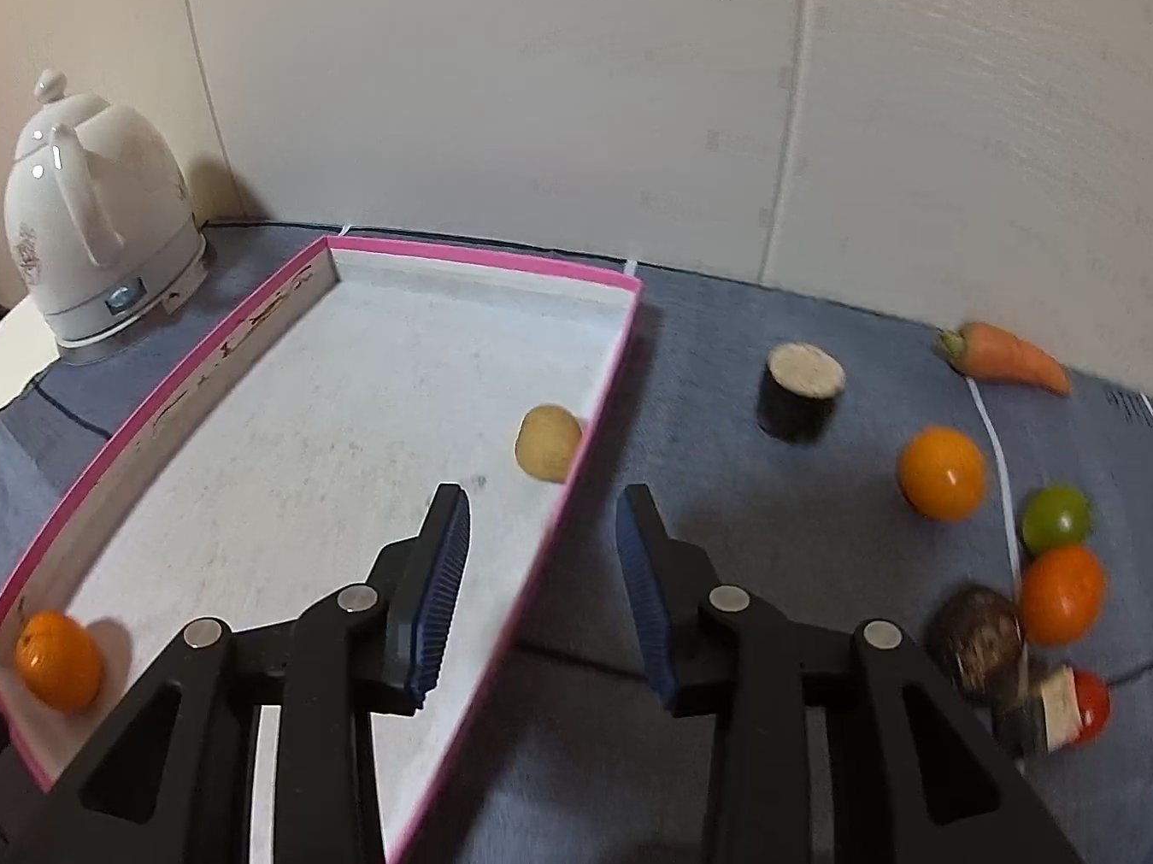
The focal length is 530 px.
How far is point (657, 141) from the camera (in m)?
0.240
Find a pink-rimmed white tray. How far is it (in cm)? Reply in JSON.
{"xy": [229, 333], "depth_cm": 23.1}
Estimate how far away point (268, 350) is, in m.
0.253
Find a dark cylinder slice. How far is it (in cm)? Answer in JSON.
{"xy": [801, 389], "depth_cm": 18.0}
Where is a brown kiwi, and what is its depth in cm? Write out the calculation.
Position in the image: (550, 442)
Edges: (533, 477), (562, 406)
Apparent size = sqrt((562 - 533)**2 + (477 - 406)**2) = 77 px
Real size ~ 2.8 cm
Depth = focal length * real size / apparent size = 530 * 2.8 / 77 = 19.3 cm
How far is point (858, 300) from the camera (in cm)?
25.2
